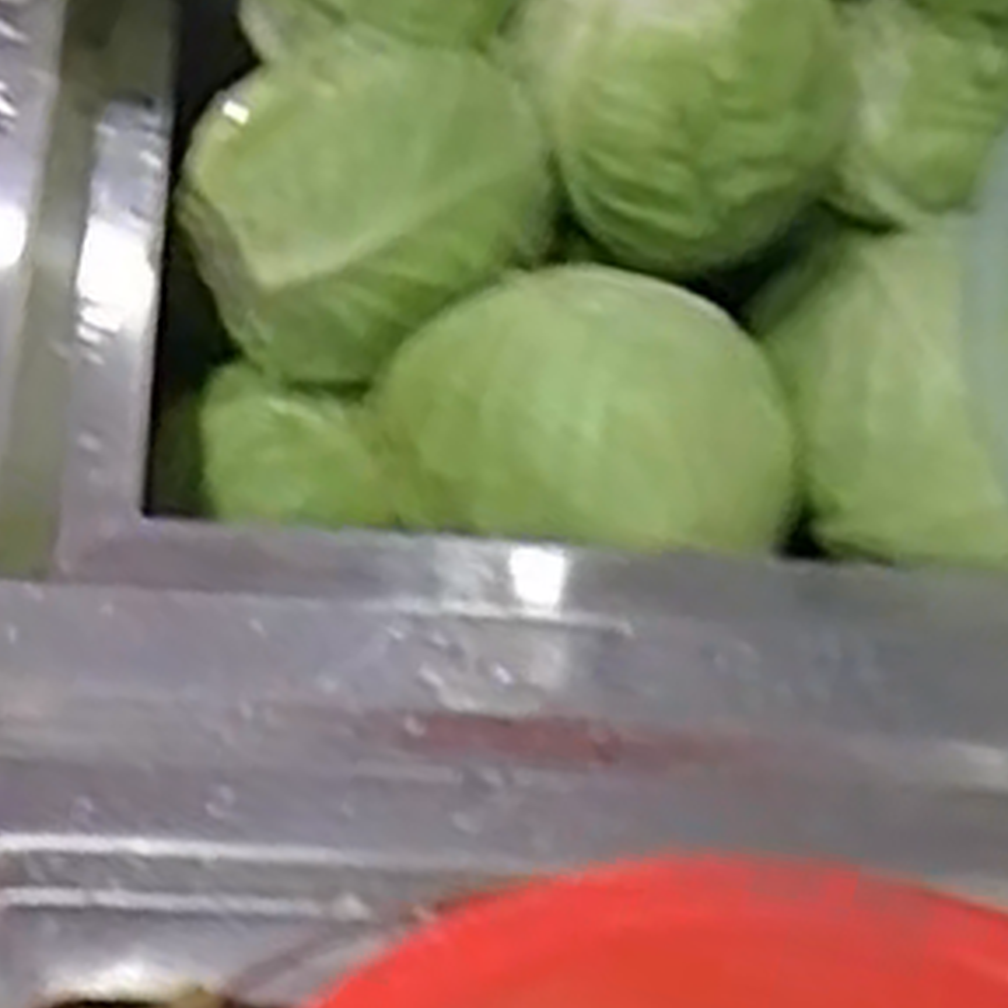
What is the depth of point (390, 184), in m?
0.757
